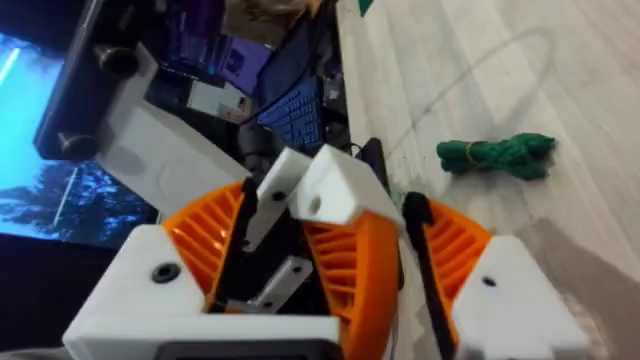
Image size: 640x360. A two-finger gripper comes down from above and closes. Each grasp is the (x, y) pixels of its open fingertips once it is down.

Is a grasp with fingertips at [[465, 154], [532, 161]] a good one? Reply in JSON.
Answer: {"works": false, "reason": "too_narrow"}

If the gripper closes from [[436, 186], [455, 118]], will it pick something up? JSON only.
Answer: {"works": false, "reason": "slips"}

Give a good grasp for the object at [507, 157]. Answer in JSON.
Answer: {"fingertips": [[485, 182], [497, 132]]}

